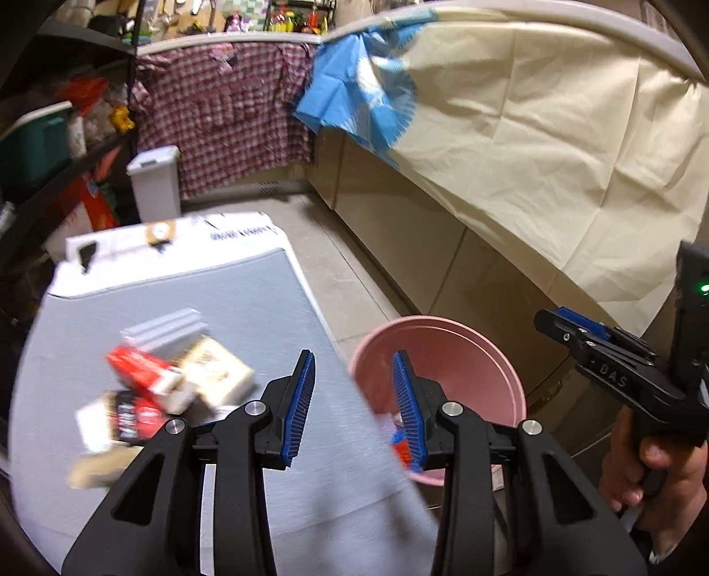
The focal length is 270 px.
Input: How much distance separates the camera from point 232,105? No need to be exact. Tell me briefly.
Output: Roughly 870mm from the viewpoint.
Input: distance camera point 482,176
No need to be exact. Tell me briefly.
Output: Estimated at 361mm.
Input: Which one is more distant from the lens: point 215,289 or point 150,434? Tell me briefly.
Output: Point 215,289 sits farther back.
Input: Depth check: which is nearer the camera, point 263,387 or point 362,512? Tell me briefly.
Output: Point 362,512 is closer to the camera.
Input: Check: point 304,176 nearer than 780mm to camera? Yes or no?
Output: no
Input: How far are point 263,387 and point 362,512 from each other? No need to be exact. Tell me briefly.
Output: Around 148mm, point to point.
